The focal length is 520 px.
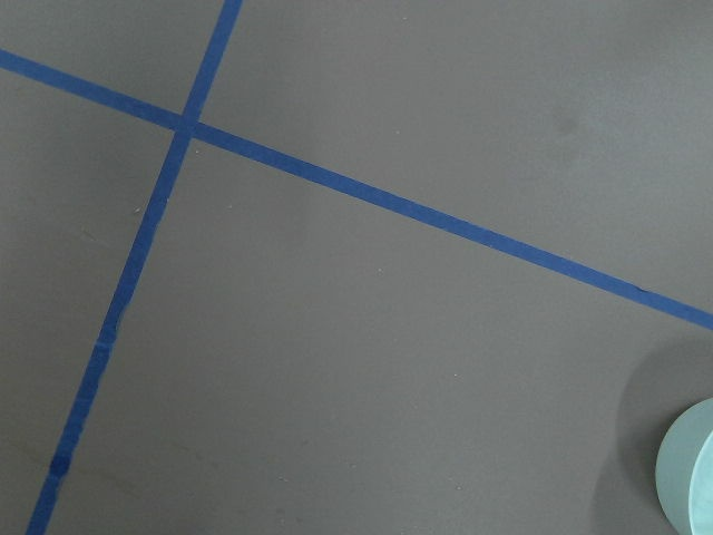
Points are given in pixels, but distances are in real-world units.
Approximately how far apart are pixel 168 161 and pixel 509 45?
225mm

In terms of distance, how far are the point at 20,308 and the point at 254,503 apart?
0.178 m

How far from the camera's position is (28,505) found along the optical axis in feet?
0.971

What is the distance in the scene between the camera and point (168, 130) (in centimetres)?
30.8

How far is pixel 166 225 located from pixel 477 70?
21.5 cm

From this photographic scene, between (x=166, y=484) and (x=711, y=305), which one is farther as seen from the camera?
(x=711, y=305)

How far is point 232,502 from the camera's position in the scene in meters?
0.308

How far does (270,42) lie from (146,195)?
11.9 centimetres

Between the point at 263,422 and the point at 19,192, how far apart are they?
0.642 feet

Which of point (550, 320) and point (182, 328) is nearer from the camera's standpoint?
point (182, 328)

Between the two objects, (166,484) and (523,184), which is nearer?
(166,484)

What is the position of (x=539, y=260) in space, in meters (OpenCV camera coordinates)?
(0.117, -0.006, 0.330)

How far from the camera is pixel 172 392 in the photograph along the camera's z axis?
305 mm

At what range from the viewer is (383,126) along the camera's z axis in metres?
0.321

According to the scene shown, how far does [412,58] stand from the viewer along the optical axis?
1.061ft

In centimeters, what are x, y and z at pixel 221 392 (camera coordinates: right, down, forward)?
(-8.1, 7.3, 30.8)

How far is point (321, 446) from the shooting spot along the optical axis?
12.35 inches

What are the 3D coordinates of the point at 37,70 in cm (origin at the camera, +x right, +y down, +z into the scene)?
(-18.6, -11.6, 30.1)

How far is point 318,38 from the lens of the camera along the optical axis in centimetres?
31.7

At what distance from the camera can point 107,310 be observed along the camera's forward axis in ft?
0.993

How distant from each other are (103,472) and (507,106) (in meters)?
0.331
